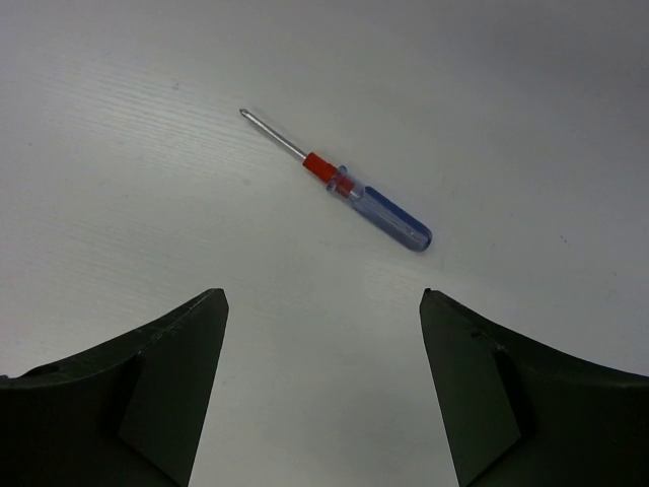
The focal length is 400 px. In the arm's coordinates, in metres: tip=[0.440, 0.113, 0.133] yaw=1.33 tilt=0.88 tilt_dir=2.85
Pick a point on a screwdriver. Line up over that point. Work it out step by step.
Screwdriver: at (363, 198)
Spot straight below the gripper: (314, 277)
Gap right in the picture ≈ 0.033 m
Gap up in the picture ≈ 0.053 m
Picture right, in the arm's axes = (cos(yaw), sin(yaw)) = (cos(1.33), sin(1.33)) = (0.238, 0.971)
Picture up, in the arm's axes = (-sin(yaw), cos(yaw)) = (-0.971, 0.238)
Move = gap right × picture right + gap up × picture up = 0.033 × (0.238, 0.971) + 0.053 × (-0.971, 0.238) = (-0.044, 0.045) m
New position = tip + move = (0.440, 0.113) + (-0.044, 0.045) = (0.396, 0.158) m
Distance to move = √((-0.044)² + 0.045²) = 0.063 m
Already lined up (within 0.02 m)? 0.063 ≥ 0.02, so no
